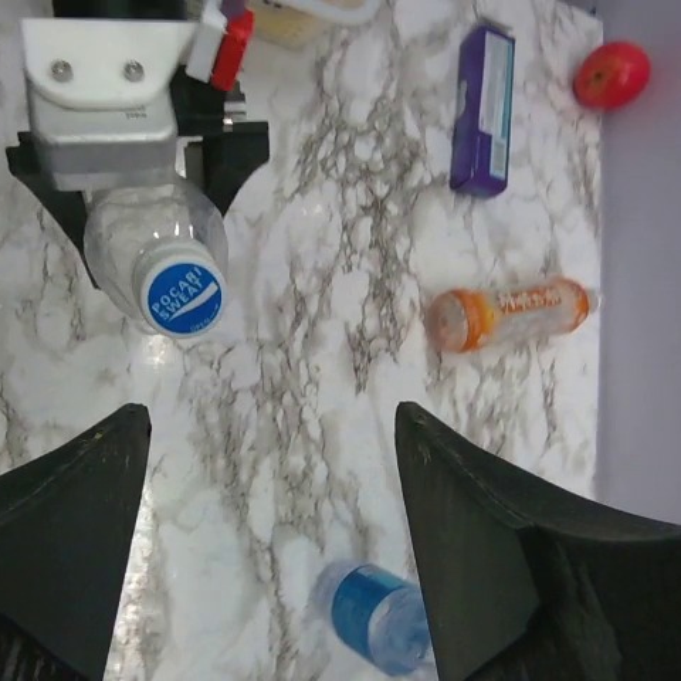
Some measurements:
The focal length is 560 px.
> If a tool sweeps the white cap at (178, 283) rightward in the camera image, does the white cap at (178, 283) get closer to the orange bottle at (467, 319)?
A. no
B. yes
B
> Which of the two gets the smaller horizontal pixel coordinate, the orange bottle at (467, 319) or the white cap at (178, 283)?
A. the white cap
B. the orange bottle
A
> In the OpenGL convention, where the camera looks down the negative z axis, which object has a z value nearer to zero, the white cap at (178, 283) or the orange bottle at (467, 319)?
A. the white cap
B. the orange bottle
A
